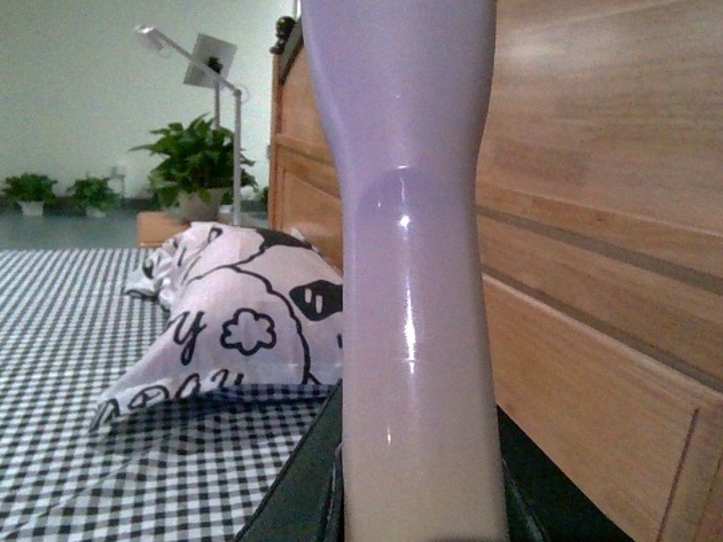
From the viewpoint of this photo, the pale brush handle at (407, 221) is 87 millimeters away.
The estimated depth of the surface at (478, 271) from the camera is 88 millimeters.
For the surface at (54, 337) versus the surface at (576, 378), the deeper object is the surface at (54, 337).
